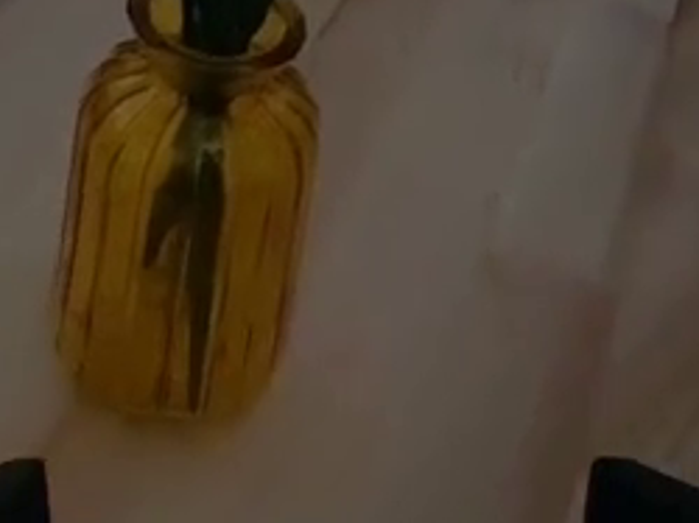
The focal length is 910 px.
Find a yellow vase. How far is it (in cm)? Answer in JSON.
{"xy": [194, 132], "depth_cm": 19.7}
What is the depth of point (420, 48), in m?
0.38
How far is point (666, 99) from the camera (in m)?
0.39
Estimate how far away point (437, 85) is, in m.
0.37
